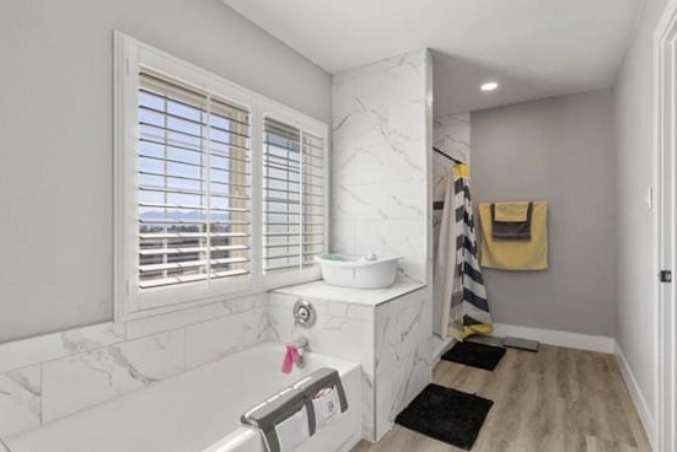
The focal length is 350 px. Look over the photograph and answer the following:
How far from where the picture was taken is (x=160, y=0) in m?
1.71

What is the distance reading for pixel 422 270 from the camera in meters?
2.48

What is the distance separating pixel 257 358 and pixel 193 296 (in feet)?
1.86

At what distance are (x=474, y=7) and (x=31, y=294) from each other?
2527 millimetres

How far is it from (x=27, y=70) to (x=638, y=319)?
333cm

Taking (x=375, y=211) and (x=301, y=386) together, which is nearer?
(x=301, y=386)

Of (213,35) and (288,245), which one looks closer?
(213,35)

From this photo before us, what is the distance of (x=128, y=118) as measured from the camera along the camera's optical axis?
156cm

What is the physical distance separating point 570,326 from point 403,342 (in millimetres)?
2107

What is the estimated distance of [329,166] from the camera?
9.39 ft

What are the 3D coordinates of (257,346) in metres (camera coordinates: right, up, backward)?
(-0.50, -0.74, -2.15)

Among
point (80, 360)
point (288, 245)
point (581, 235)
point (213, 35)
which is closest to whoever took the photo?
point (80, 360)

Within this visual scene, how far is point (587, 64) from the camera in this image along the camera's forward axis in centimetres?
270

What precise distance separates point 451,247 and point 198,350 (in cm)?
225

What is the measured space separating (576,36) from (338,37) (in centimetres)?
156

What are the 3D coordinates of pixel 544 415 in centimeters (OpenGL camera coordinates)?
(125, -115, -210)

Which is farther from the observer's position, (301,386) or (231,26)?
(231,26)

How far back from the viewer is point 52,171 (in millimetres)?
1348

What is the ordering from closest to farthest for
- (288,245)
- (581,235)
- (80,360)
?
(80,360), (288,245), (581,235)

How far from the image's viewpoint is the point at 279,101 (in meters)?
2.39

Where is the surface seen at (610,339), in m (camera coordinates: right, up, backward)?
(2.44, -1.02, -3.12)

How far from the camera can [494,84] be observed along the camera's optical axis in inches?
120

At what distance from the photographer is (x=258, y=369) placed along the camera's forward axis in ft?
6.76
